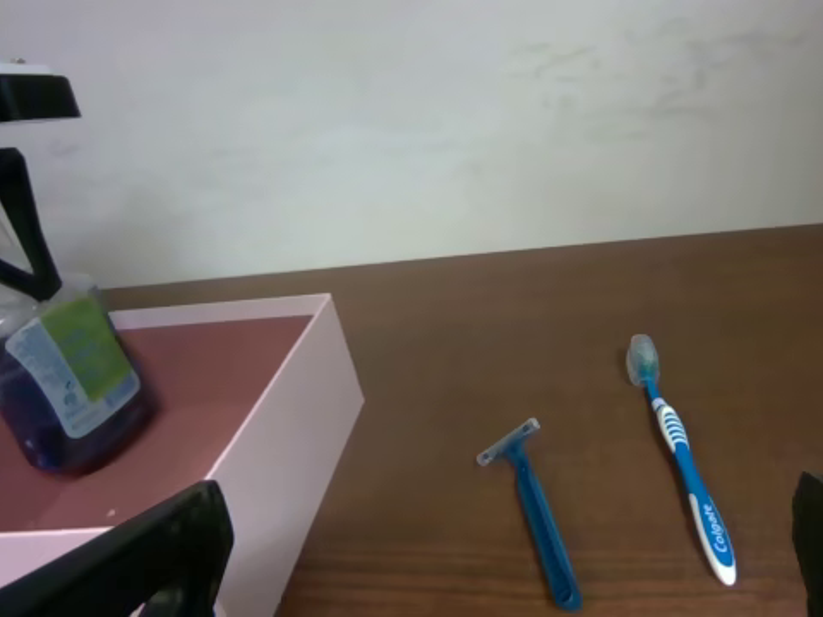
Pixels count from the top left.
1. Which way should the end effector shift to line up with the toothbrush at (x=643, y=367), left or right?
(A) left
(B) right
B
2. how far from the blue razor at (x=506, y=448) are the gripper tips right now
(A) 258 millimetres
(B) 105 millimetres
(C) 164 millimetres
A
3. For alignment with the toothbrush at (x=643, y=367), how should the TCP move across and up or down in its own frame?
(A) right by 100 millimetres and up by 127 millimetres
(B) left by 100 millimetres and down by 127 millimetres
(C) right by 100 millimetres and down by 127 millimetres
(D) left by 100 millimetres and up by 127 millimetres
C
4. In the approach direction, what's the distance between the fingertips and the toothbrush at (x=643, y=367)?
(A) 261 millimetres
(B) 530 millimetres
A
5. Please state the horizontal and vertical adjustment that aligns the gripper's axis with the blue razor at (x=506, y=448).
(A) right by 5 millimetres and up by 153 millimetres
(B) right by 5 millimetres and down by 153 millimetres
B
